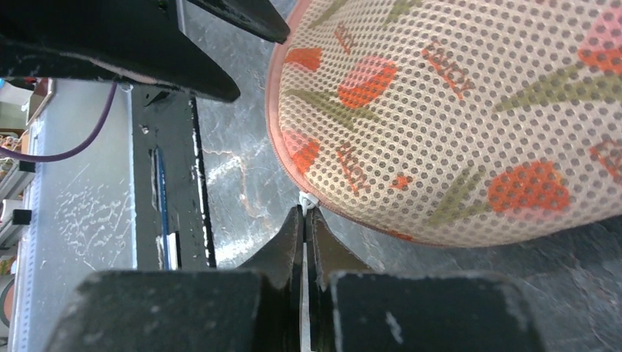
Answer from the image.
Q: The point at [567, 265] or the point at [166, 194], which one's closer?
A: That's the point at [567, 265].
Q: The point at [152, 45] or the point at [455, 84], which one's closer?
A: That's the point at [455, 84].
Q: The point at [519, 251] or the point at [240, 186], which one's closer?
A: That's the point at [519, 251].
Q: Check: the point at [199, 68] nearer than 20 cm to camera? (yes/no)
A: Yes.
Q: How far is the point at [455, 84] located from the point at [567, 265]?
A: Around 9.4 cm.
